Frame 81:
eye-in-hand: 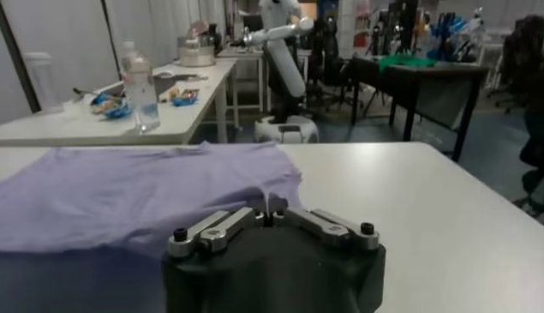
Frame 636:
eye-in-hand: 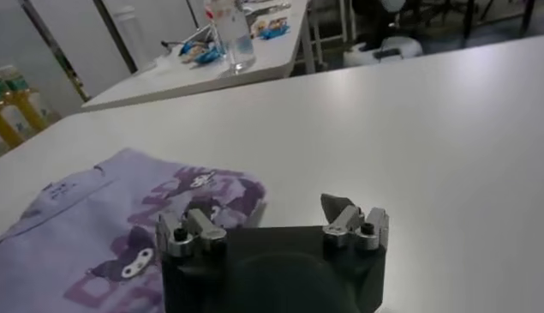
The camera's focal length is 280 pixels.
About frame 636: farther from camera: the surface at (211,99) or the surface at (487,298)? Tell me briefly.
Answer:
The surface at (211,99) is the more distant one.
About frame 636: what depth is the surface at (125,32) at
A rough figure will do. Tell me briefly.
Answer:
Depth: 0.9 metres.
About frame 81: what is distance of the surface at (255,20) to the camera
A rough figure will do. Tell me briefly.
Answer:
Maybe 4.3 metres.
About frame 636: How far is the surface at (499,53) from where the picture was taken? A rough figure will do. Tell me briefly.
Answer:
Roughly 0.4 metres.
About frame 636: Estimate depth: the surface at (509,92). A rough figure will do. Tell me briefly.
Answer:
0.3 metres from the camera.
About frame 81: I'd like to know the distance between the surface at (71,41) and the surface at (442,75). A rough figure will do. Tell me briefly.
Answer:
My estimate is 2.9 metres.
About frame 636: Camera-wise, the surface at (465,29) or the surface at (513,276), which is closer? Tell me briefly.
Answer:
Going with the surface at (513,276).
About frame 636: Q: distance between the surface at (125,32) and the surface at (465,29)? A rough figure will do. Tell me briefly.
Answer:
About 2.9 metres apart.
